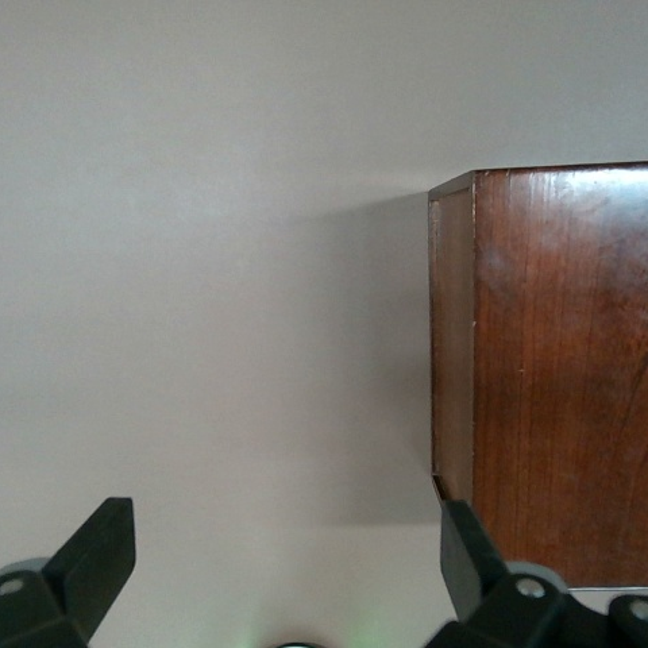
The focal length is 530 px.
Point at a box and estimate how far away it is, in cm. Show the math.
Location: (598, 380)
Edges: (587, 166), (587, 585)
Apparent span = 585 - 166 = 419 px
Actual span ≈ 33.6 cm
Distance = focal length · actual span / apparent span = 530 · 33.6 / 419 = 42.5 cm
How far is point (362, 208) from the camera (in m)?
0.588
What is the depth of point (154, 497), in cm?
66.8
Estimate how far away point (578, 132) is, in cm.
56.3
